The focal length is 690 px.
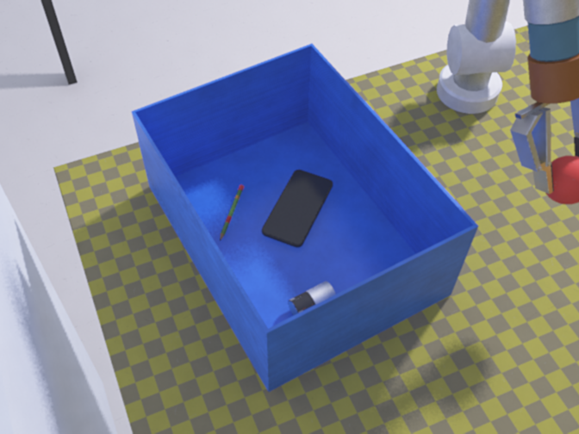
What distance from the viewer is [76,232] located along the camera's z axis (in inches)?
41.40

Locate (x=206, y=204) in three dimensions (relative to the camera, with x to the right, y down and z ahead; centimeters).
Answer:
(-13.2, -2.0, 108.4)

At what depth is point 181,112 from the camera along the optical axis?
1018mm

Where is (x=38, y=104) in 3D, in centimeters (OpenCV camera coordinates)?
(-88.3, -39.5, 239.3)

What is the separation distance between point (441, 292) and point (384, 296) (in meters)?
0.13

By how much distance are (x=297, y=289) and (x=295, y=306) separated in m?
0.06

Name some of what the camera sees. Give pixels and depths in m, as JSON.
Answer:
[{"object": "pencil", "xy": [231, 212], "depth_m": 1.066}, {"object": "phone", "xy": [297, 208], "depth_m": 1.070}, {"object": "battery", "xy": [311, 297], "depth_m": 0.948}]

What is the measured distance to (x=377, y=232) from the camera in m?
1.05

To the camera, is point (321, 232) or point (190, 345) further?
point (321, 232)

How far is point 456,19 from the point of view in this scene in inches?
105.99

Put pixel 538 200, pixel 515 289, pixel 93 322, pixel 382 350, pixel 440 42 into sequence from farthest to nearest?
pixel 440 42 → pixel 93 322 → pixel 538 200 → pixel 515 289 → pixel 382 350

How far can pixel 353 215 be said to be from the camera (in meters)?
1.07

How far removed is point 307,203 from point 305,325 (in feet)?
1.01

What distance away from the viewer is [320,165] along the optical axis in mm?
1134

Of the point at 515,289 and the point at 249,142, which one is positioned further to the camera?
the point at 249,142

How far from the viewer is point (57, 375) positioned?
1.04m

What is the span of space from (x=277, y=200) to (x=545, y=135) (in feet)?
1.37

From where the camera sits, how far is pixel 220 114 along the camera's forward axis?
1.06 m
